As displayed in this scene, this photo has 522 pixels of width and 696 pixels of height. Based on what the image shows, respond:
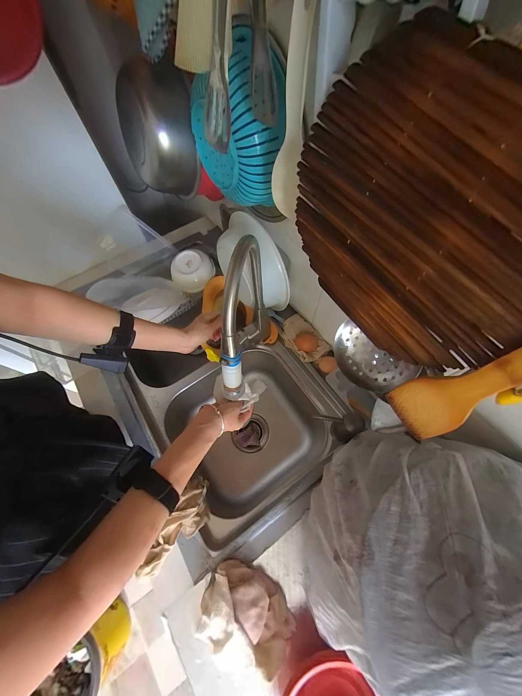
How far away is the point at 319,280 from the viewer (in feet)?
1.140

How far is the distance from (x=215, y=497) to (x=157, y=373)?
0.481 meters

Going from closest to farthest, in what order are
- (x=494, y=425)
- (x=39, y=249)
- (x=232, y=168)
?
(x=494, y=425), (x=232, y=168), (x=39, y=249)

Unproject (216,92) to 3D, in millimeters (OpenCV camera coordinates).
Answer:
(-43, -244, 235)

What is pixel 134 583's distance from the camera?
116.6 centimetres

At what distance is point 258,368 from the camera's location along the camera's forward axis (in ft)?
2.678

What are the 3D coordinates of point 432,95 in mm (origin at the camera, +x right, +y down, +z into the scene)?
(100, -147, 143)

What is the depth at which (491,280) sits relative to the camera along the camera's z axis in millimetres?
167

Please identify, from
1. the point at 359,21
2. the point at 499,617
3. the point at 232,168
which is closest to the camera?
the point at 499,617

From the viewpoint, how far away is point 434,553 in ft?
0.797

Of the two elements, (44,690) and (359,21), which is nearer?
(359,21)

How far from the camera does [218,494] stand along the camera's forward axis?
2.168 feet

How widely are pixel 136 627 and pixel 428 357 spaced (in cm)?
167.1

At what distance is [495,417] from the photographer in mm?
339

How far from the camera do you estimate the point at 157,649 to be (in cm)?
107.5

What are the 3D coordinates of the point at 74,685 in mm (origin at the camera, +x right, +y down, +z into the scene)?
(-650, 1178, 859)

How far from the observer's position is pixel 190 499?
504 millimetres

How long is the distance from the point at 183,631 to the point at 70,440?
39.8 centimetres

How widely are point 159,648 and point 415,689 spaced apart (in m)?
1.458

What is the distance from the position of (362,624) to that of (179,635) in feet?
1.308

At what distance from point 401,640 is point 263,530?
0.318 meters

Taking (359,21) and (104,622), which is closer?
(359,21)

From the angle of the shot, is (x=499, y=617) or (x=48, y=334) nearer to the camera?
(x=499, y=617)
